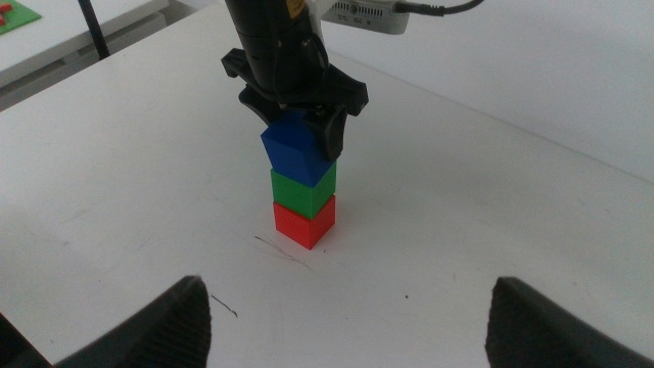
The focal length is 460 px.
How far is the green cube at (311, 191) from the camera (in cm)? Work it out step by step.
Real size: about 6.6 cm
Edge pixels: (273, 196), (334, 189)
Size in pixels = sqrt((334 - 273)^2 + (196 - 189)^2) = 61 px
Distance = focal length * real size / size in pixels = 460 * 6.6 / 61 = 49.8 cm
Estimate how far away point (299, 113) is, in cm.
42.1
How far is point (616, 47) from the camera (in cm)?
53.9
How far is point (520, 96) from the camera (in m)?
0.65
